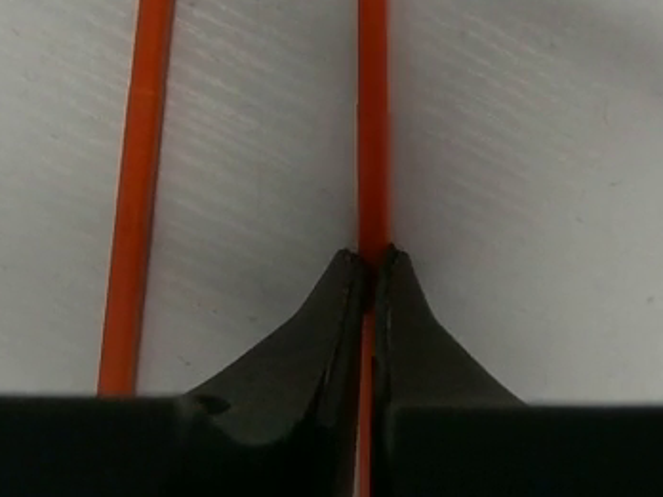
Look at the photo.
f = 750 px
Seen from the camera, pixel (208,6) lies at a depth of 131 mm.
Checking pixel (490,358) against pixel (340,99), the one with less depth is pixel (340,99).
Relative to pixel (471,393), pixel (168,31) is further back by 53 mm.
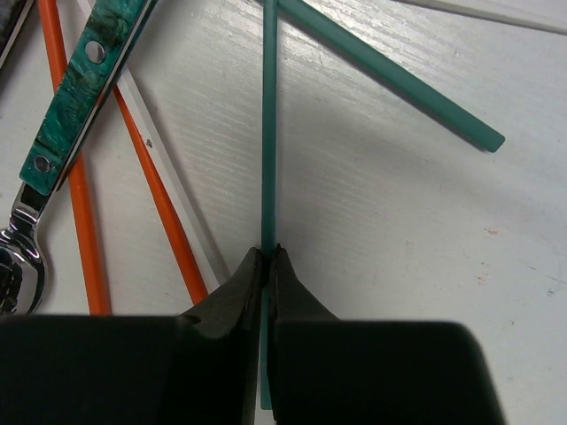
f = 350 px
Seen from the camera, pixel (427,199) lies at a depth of 137 mm.
